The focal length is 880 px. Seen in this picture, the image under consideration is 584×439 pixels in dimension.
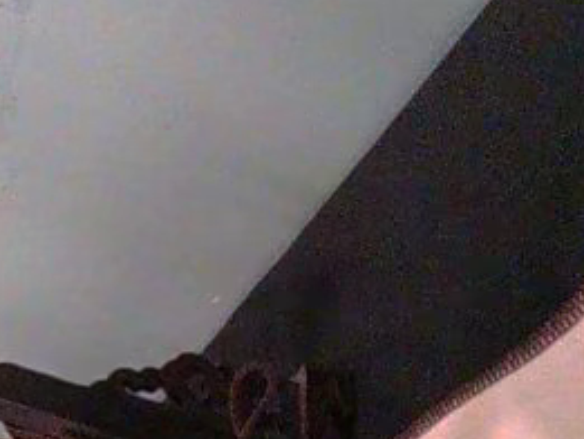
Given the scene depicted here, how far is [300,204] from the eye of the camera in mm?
438

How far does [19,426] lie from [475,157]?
182mm

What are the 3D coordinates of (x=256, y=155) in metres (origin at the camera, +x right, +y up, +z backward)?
(-0.017, 0.029, -0.415)

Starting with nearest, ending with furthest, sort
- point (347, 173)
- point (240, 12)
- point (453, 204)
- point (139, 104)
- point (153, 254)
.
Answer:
point (453, 204) → point (240, 12) → point (139, 104) → point (347, 173) → point (153, 254)

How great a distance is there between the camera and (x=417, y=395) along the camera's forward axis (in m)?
0.307

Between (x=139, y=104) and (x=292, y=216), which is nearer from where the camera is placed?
(x=139, y=104)

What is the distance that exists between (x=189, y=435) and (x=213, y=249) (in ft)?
0.593

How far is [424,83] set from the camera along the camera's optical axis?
378 mm

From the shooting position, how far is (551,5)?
31.3cm

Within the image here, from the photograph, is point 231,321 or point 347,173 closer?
point 347,173

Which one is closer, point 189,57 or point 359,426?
point 359,426

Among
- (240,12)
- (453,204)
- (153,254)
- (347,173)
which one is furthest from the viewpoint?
(153,254)

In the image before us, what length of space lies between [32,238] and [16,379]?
0.195 metres

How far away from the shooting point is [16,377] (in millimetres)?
267

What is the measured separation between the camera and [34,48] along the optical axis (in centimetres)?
36.8

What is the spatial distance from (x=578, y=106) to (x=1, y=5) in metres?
0.221

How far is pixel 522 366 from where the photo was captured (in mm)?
259

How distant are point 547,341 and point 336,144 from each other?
0.181 metres

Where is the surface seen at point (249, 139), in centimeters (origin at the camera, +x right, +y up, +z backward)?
(-2.0, 3.6, -40.9)

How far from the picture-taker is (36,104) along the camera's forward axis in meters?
0.389

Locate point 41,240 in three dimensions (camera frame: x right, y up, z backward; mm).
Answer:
(-131, -11, -452)

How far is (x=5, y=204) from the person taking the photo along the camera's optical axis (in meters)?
0.432

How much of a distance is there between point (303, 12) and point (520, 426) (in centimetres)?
19.0
